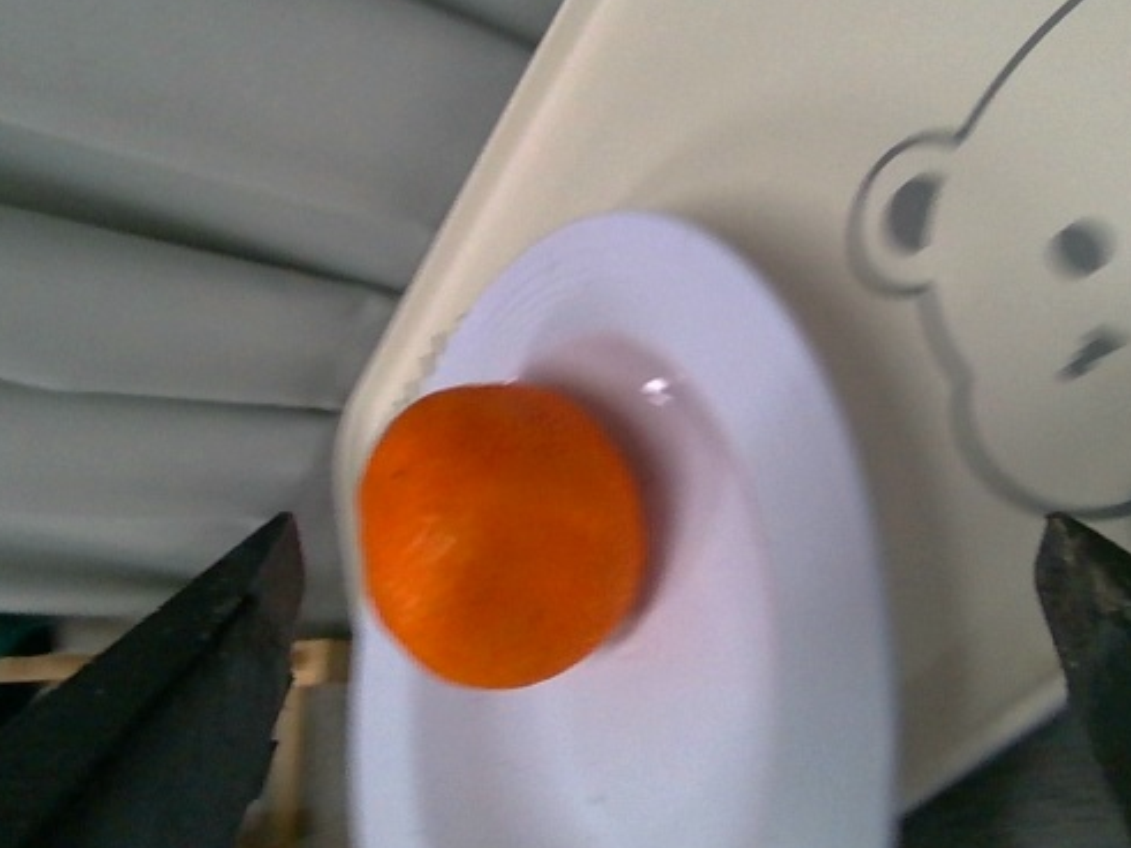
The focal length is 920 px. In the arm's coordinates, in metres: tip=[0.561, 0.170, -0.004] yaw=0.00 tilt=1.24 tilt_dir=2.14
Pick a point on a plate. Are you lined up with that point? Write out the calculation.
Plate: pixel (719, 740)
Spot straight below the gripper: (1089, 596)
Offset right in the picture ~ -0.092 m
Offset up in the picture ~ -0.023 m
Picture right, in the arm's axes = (cos(yaw), sin(yaw)) = (cos(0.00), sin(0.00)) = (1.000, 0.000)
Picture up, in the arm's axes = (-sin(yaw), cos(yaw)) = (0.000, 1.000)
Move = offset right * picture right + offset up * picture up = -0.092 * (1.000, 0.000) + (-0.023) * (0.000, 1.000) = (-0.092, -0.023) m
Goal = tip + move = (0.561, 0.170) + (-0.092, -0.023) = (0.469, 0.147) m
Length of the move = sqrt((-0.092)**2 + (-0.023)**2) = 0.095 m
Lined up (within 0.02 m)? 0.095 >= 0.02, so no
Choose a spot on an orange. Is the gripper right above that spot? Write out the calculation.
Orange: pixel (498, 498)
Spot straight below the gripper: (1089, 596)
Offset right in the picture ~ -0.096 m
Offset up in the picture ~ 0.025 m
Picture right, in the arm's axes = (cos(yaw), sin(yaw)) = (cos(0.00), sin(0.00)) = (1.000, 0.000)
Picture up, in the arm's axes = (-sin(yaw), cos(yaw)) = (0.000, 1.000)
Move = offset right * picture right + offset up * picture up = -0.096 * (1.000, 0.000) + 0.025 * (0.000, 1.000) = (-0.096, 0.025) m
Goal = tip + move = (0.561, 0.170) + (-0.096, 0.025) = (0.465, 0.195) m
Length of the move = sqrt((-0.096)**2 + 0.025**2) = 0.099 m
Lined up (within 0.02 m)? 0.099 >= 0.02, so no
